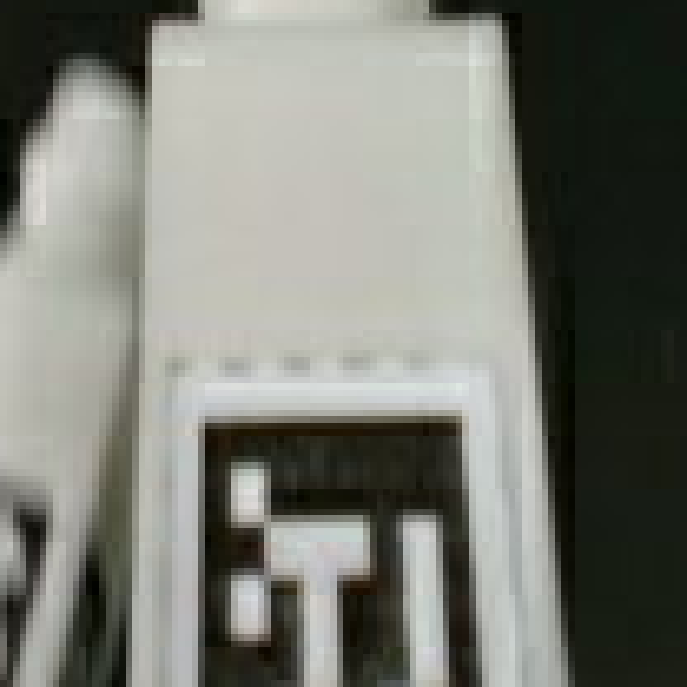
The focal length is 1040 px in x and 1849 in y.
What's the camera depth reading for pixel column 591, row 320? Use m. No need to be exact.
0.19 m.
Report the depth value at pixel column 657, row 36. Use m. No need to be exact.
0.21 m.
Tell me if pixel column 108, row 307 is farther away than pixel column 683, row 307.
No.
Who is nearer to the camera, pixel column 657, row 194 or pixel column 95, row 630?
Pixel column 95, row 630.
